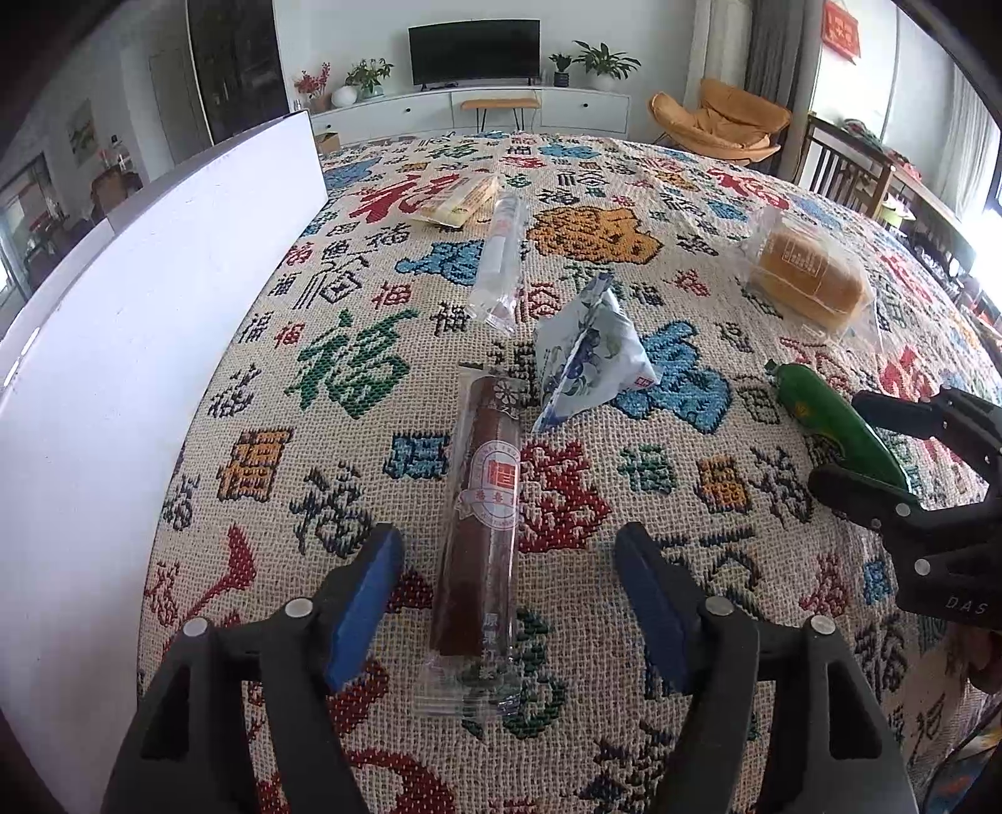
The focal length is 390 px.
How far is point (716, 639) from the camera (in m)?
0.06
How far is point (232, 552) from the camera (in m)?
0.11
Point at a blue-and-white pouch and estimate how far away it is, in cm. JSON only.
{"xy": [589, 354], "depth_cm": 12.8}
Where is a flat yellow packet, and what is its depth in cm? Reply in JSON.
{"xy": [461, 199], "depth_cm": 23.3}
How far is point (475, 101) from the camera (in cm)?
175.6
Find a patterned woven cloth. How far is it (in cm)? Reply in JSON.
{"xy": [627, 188], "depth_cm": 28.5}
